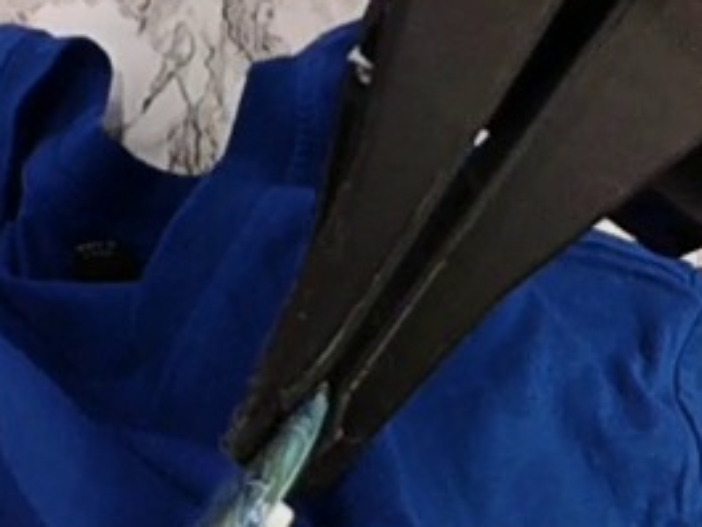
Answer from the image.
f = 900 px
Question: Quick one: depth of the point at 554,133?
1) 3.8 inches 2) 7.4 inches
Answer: 1

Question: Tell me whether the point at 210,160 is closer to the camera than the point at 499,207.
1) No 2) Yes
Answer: 1

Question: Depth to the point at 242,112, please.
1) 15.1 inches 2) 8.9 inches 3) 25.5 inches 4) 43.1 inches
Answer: 2

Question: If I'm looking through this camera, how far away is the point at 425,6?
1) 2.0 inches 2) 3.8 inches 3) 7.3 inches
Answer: 2

